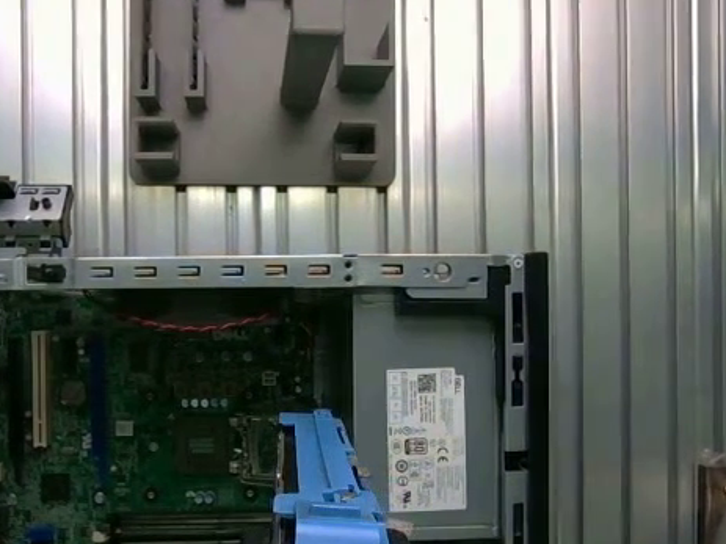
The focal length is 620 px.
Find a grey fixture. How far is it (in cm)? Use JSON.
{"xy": [259, 77], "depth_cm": 47.8}
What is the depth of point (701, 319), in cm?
50.3
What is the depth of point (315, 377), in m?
0.47
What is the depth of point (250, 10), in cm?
47.7
